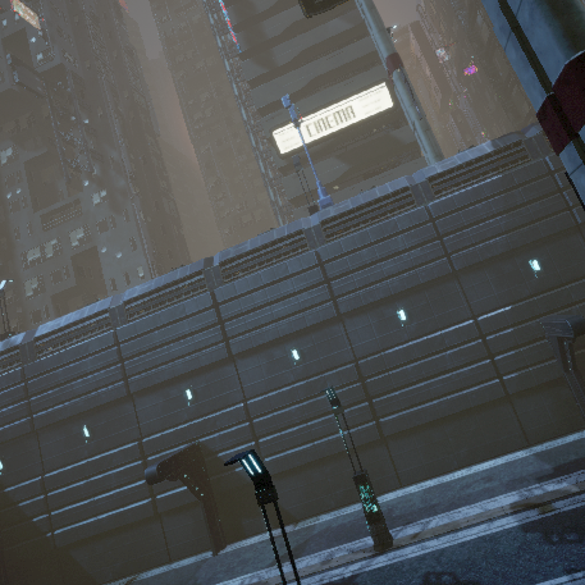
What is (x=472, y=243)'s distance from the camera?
18702 millimetres

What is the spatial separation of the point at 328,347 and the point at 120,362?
11.5m

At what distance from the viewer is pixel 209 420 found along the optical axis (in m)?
21.9

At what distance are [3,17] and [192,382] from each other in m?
47.1

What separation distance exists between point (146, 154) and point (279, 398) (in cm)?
3853

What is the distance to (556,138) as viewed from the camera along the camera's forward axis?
318 inches

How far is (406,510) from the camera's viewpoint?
1685cm

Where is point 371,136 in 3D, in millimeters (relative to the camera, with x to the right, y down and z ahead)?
(6899, -13496, 33582)

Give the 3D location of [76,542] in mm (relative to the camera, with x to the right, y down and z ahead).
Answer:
(-10782, 12525, 23627)

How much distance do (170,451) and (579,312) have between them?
2077 cm

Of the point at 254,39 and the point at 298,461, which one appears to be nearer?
the point at 298,461

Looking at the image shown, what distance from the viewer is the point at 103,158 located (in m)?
42.7

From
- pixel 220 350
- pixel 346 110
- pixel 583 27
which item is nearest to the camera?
pixel 583 27

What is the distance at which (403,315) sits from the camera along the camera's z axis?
19530 millimetres

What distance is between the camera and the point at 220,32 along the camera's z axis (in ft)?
147

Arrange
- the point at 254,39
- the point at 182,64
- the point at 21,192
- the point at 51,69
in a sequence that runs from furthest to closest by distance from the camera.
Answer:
the point at 182,64, the point at 21,192, the point at 51,69, the point at 254,39

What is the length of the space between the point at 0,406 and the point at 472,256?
26839 millimetres

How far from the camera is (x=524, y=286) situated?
18.1 meters

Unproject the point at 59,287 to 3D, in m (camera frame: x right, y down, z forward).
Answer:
(-22.37, -0.78, 42.92)

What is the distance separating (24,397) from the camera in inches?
993

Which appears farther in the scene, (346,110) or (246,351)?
(346,110)

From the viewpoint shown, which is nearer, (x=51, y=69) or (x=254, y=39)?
(x=254, y=39)

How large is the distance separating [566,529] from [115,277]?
1549 inches
